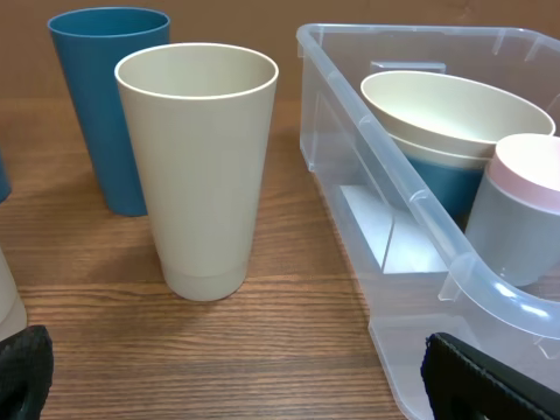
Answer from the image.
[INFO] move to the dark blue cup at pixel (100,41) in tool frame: 94 mm to the left, 63 mm up and 207 mm forward.
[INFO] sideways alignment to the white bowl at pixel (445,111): 226 mm to the right.
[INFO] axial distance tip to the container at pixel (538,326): 29 mm.
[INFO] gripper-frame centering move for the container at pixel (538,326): 104 mm to the right and 21 mm down.
